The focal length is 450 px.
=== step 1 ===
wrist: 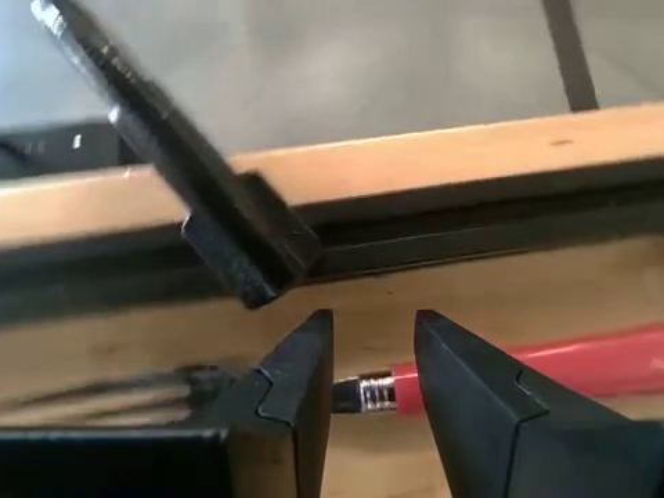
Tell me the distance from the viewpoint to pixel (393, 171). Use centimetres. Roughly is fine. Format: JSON {"value_cm": 12}
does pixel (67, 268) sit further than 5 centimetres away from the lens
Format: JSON {"value": true}
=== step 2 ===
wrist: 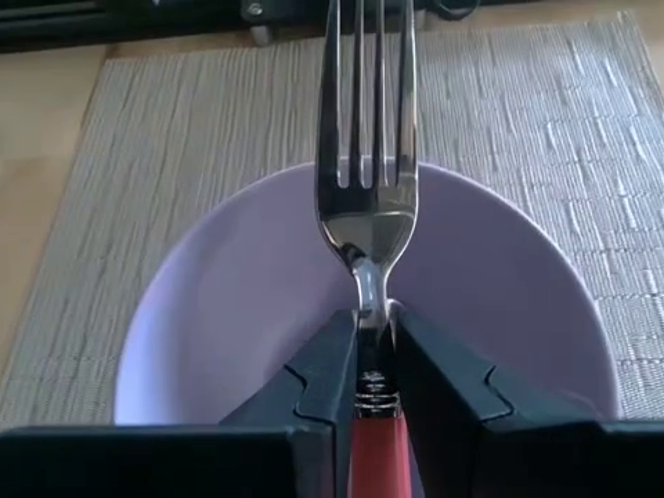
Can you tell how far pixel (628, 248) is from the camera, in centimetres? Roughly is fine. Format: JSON {"value_cm": 22}
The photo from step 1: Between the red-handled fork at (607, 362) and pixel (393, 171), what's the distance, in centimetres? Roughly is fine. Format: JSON {"value_cm": 8}
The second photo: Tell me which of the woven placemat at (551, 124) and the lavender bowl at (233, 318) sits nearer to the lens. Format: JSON {"value": "lavender bowl"}
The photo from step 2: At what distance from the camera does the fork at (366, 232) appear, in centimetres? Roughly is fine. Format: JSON {"value_cm": 11}
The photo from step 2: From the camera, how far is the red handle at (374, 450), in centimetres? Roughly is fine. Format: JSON {"value_cm": 10}
